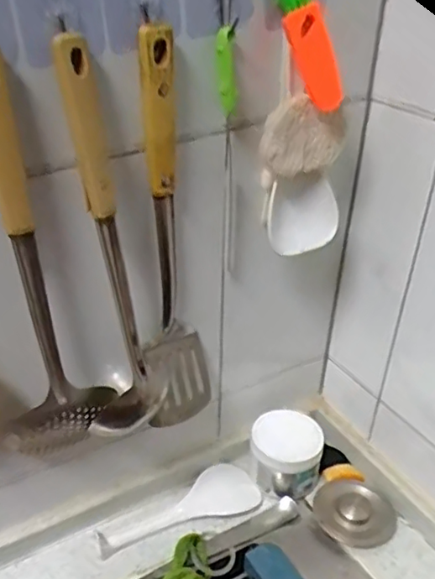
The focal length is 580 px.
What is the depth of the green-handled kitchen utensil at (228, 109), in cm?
49.0
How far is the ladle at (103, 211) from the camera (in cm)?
44.6
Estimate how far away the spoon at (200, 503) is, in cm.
66.5
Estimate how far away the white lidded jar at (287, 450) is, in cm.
67.6
